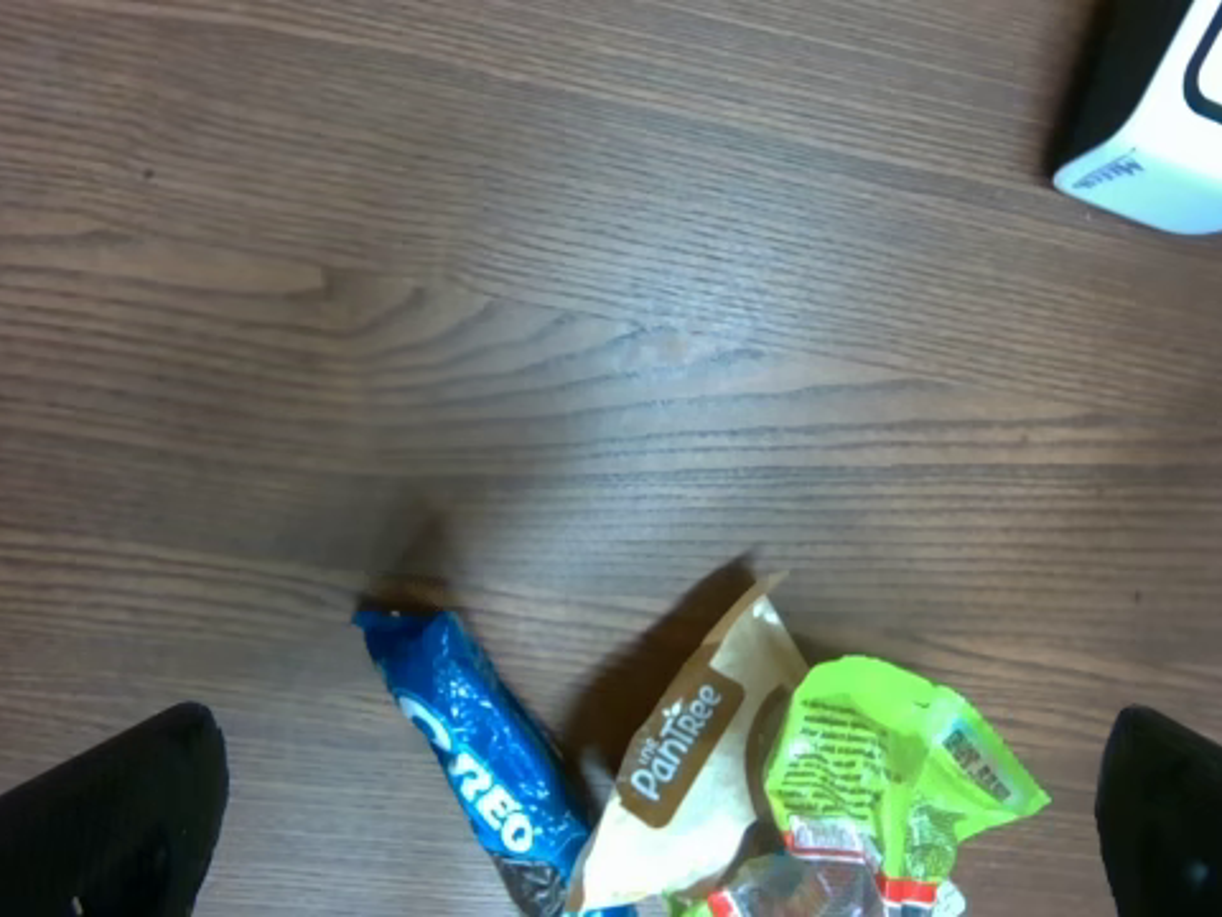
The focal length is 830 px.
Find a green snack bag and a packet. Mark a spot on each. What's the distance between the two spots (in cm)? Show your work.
Green snack bag: pixel (892, 767), depth ≈ 31.0 cm
Packet: pixel (497, 755), depth ≈ 32.9 cm
Gap in the image plane ≈ 15.2 cm
Depth gap = 32.9 - 31.0 = 1.9 cm
Total distance = √(gap in the image plane² + depth gap²) = √(15.2² + 1.9²) = 15.3 cm
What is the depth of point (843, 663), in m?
0.312
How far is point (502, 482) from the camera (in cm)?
35.9
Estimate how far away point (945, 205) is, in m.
0.377
